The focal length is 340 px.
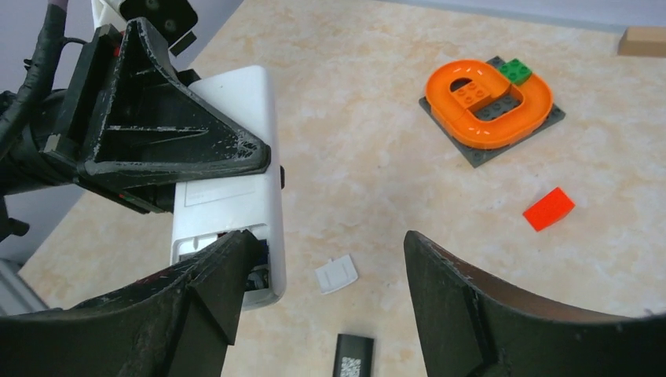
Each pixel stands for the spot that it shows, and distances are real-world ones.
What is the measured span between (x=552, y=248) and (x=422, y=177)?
16.1cm

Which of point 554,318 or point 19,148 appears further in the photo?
point 19,148

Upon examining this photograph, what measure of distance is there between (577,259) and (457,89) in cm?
24.6

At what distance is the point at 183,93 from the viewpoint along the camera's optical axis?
17.4 cm

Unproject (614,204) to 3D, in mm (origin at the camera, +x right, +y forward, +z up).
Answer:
(303, 361, -15)

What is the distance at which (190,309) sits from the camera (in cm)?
9.0

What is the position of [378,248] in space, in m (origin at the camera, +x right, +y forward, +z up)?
(0.055, 0.408, -0.069)

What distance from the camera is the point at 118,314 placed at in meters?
0.06

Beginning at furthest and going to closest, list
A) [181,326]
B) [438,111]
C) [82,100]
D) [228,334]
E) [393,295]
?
[438,111], [393,295], [82,100], [228,334], [181,326]

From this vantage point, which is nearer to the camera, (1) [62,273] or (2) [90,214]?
(1) [62,273]

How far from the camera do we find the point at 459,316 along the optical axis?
88 millimetres

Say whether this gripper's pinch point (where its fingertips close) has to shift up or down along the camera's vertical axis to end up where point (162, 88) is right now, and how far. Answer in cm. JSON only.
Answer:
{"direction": "up", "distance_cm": 7.6}

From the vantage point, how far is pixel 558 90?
0.44m

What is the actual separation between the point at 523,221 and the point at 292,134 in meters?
0.33

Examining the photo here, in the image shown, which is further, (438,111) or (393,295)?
(438,111)

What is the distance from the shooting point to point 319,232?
0.44m

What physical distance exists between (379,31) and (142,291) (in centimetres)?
58.5

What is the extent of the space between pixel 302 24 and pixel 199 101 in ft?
1.74

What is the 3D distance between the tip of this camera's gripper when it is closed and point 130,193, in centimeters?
10.8

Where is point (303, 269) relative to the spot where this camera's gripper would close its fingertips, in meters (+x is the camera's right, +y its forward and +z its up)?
(-0.033, 0.272, -0.076)

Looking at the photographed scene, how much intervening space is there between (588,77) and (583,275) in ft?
0.86

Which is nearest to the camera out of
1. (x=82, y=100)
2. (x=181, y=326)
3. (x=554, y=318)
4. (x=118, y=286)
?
(x=554, y=318)

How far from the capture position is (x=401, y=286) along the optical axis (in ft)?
1.25

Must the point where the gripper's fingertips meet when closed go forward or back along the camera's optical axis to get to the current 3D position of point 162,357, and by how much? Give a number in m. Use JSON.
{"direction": "back", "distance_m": 0.074}

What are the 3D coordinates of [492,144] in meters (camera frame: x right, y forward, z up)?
(0.189, 0.403, 0.055)

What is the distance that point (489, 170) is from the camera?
41.4 cm

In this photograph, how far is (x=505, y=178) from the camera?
0.41m
